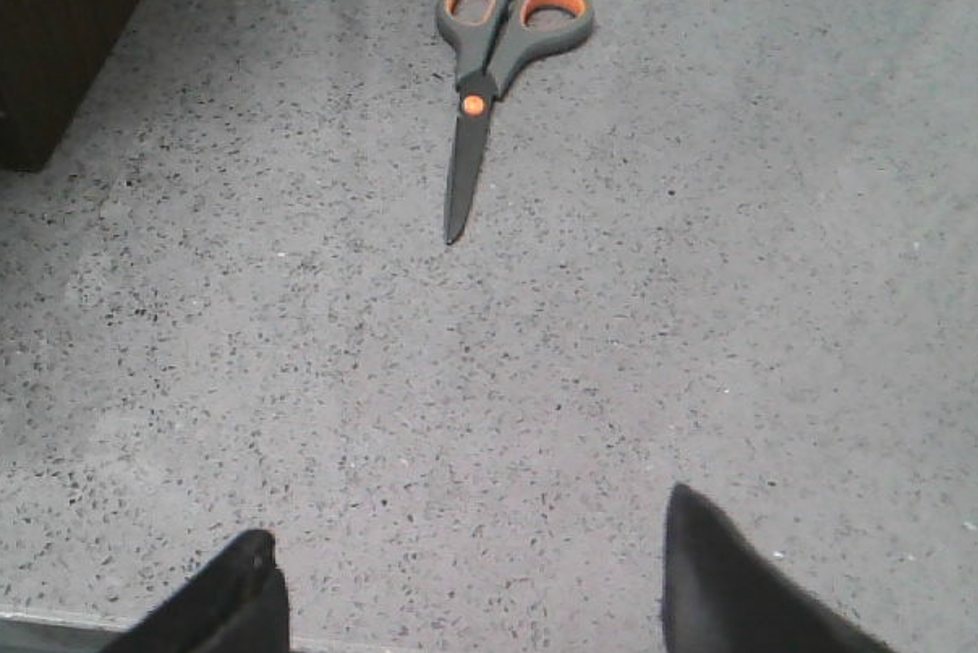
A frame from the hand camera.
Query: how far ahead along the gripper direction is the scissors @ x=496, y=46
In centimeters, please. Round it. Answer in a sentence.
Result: The axial distance from the jaws to the scissors @ x=496, y=46 is 33 centimeters.
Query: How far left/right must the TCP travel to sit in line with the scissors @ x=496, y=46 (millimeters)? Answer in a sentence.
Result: In the left-right direction, the scissors @ x=496, y=46 is displaced from the claw by 10 millimeters right.
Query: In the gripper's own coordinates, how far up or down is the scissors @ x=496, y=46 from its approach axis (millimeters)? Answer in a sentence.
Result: In the gripper's frame, the vertical correction needed to align with the scissors @ x=496, y=46 is 79 millimeters up.
